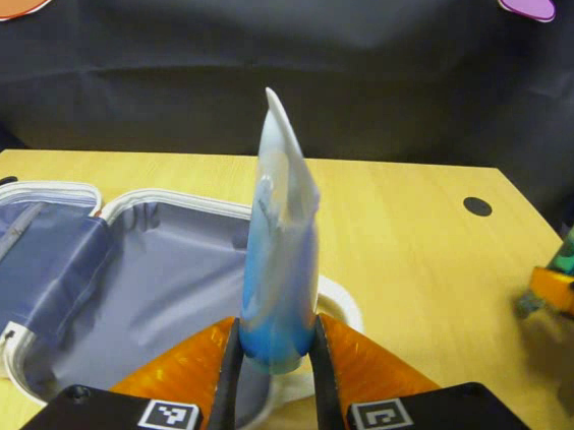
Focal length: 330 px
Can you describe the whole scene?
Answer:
A light wooden table stands in front of a dark backdrop, with an open white-rimmed case with a grey-blue lining on its left side. In the middle, a gripper's orange and black fingers hold a pale blue item with a pointed top. A blurry green and orange object is at the right edge.
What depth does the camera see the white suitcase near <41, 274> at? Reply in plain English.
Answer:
The depth of the white suitcase near <41, 274> is 231 mm.
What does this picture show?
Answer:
A gripper with orange and black fingers holds a shiny pale blue item above a light wooden table, with an open white-rimmed case beside it.
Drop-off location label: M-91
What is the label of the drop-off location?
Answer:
M-91
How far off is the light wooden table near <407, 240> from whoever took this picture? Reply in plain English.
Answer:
Seen from the camera, the light wooden table near <407, 240> lies at a depth of 406 mm.
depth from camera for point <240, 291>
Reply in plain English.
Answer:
Seen from the camera, point <240, 291> lies at a depth of 326 mm.
